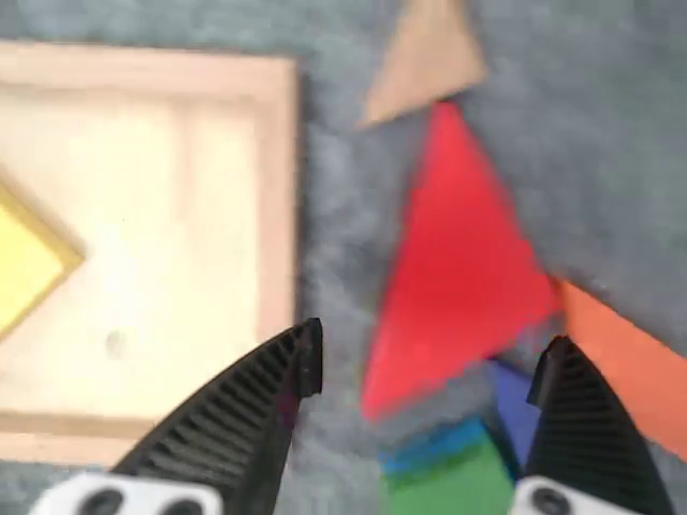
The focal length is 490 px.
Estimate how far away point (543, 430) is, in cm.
8.8
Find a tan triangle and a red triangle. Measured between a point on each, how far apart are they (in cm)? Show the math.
Tan triangle: at (424, 59), depth ≈ 12.4 cm
Red triangle: at (456, 269), depth ≈ 13.8 cm
Gap in the image plane ≈ 5.5 cm
Depth gap = 13.8 - 12.4 = 1.4 cm
Straight-line distance = √(gap in the image plane² + depth gap²) = √(5.5² + 1.4²) = 5.7 cm
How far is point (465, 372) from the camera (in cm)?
15.5
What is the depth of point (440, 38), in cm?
12.3
